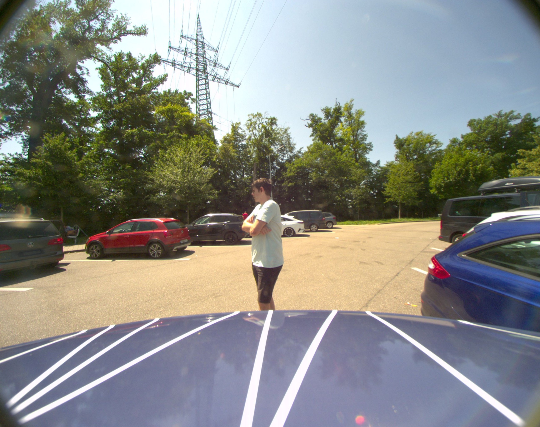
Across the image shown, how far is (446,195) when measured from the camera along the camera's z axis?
84.2 feet

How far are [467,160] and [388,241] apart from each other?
24.6m

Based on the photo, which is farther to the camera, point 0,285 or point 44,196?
point 44,196

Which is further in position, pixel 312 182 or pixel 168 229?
pixel 312 182

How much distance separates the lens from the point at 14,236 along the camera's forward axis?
535 centimetres

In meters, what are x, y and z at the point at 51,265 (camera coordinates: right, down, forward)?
(-6.25, 1.43, 5.40)

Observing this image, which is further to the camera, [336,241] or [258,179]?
[258,179]

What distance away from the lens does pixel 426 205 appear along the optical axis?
3618 cm

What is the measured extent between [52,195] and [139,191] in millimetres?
10019

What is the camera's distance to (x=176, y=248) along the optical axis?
717 cm

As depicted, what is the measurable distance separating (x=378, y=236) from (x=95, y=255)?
14319mm

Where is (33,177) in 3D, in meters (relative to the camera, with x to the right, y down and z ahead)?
(-14.05, -2.26, 11.19)

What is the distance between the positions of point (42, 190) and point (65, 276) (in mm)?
10108

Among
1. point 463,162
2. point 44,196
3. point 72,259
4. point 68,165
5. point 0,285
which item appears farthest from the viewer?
point 463,162

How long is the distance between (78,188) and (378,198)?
39387 mm

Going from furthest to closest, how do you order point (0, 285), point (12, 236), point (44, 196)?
1. point (44, 196)
2. point (12, 236)
3. point (0, 285)

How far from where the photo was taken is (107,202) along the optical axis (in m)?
19.7

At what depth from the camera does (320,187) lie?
29.3m

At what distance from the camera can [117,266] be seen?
6.51m

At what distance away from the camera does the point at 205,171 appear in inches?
694

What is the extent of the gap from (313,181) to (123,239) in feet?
81.7

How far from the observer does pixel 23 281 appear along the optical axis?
5.23 m

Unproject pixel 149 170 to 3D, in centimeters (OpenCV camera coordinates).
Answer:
(-1248, -461, 1948)
